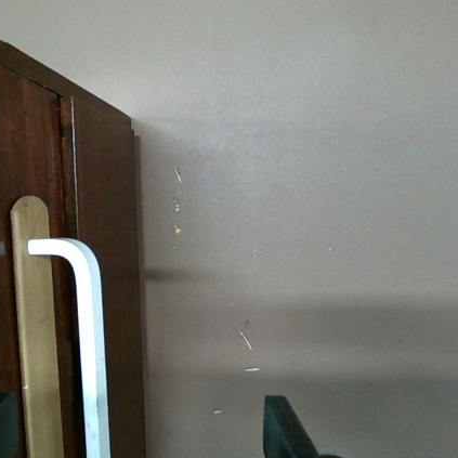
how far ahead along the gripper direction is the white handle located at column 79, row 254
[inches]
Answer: 1.3 in
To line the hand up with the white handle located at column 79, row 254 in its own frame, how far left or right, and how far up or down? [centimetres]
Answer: 3.0 cm to the left, 5.6 cm up
